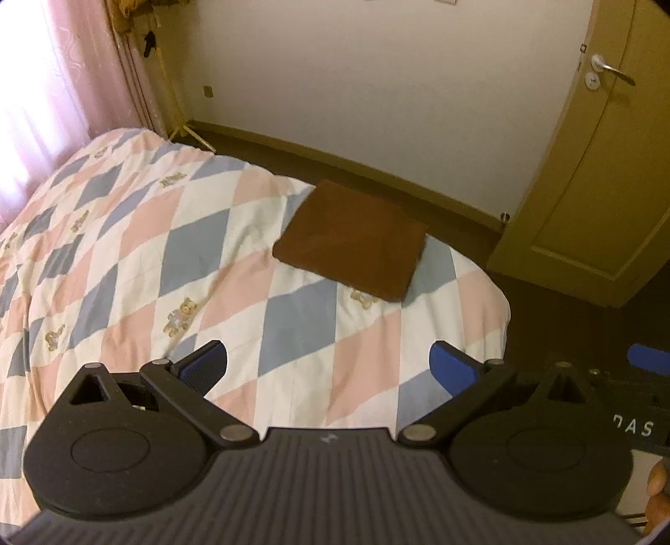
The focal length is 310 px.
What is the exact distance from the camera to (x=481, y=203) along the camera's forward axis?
1.437m

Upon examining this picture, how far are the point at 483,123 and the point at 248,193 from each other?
1.060m

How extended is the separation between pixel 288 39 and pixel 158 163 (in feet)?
3.196

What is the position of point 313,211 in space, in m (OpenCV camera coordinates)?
(-0.034, -0.120, 0.639)

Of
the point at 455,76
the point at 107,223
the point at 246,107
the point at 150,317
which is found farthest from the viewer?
the point at 246,107

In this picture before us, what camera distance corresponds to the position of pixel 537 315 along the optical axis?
1186 mm

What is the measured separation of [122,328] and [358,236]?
0.517 meters

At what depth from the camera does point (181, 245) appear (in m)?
0.597

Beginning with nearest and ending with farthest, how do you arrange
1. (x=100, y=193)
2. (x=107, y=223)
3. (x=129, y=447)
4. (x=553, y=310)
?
(x=129, y=447) → (x=107, y=223) → (x=100, y=193) → (x=553, y=310)

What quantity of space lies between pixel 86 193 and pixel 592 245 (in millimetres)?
1929

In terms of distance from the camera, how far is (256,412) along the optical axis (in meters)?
0.439

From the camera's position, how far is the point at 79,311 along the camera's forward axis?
54.8cm

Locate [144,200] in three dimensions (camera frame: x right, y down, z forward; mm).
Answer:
(-452, -168, 651)

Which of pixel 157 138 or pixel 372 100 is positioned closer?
pixel 157 138

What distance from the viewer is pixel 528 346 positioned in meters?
1.108

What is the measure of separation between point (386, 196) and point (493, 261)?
2.137 feet

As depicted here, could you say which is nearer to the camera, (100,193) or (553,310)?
(100,193)

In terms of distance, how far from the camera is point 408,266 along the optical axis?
57.5 cm

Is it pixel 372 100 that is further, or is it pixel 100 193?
pixel 372 100

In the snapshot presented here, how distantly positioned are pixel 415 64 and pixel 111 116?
67.35 inches

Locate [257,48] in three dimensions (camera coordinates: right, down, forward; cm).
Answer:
(-38.4, -117.7, 132.7)

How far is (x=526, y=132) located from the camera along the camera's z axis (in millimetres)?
1032

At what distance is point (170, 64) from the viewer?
5.018 ft
